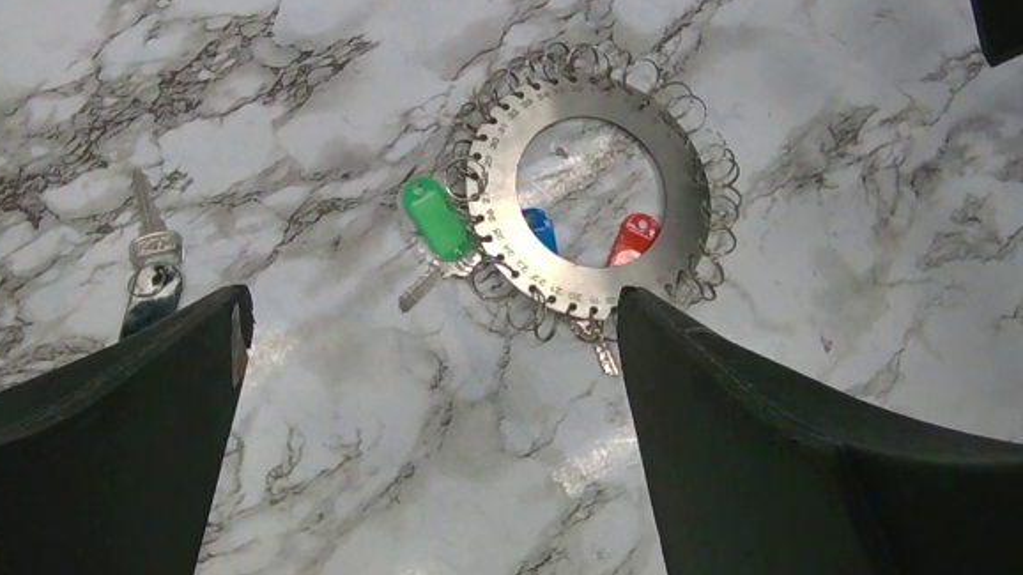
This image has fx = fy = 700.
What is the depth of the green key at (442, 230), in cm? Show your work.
Actual span: about 5.0 cm
Edges: (412, 178), (460, 259)
Span in the image = sqrt((460 - 412)^2 + (259 - 178)^2) = 94 px
Depth = focal length * actual span / span in the image = 700 * 5.0 / 94 = 37.2 cm
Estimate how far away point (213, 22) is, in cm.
37.0
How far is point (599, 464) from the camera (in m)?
0.35
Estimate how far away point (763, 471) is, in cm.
8.0
